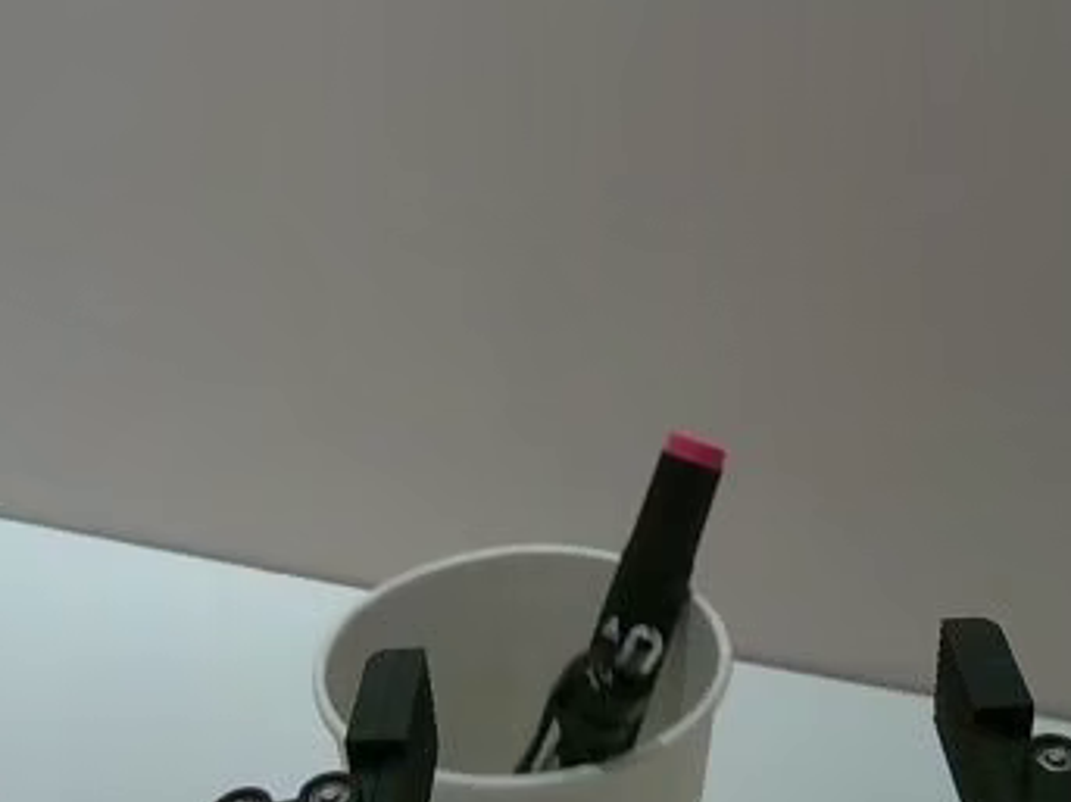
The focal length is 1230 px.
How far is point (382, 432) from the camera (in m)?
0.467
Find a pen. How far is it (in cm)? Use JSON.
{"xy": [594, 706], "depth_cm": 27.0}
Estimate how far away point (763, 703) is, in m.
0.422
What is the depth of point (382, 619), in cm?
28.5
